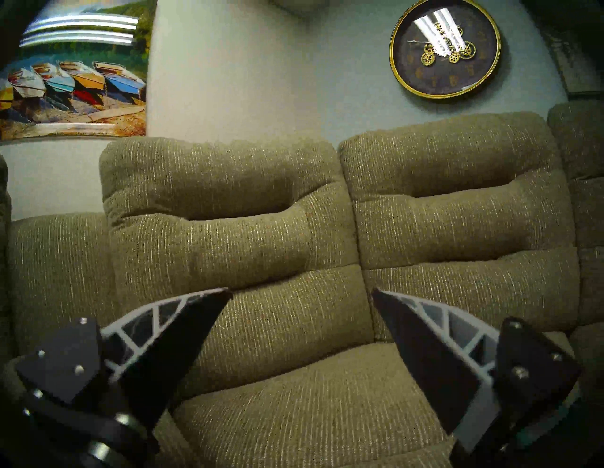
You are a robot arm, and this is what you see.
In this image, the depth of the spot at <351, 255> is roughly 26 inches.
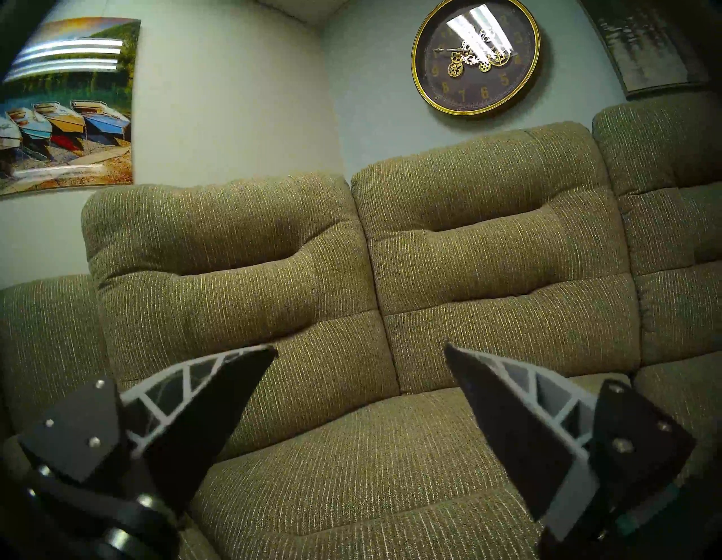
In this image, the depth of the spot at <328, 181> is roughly 32 inches.
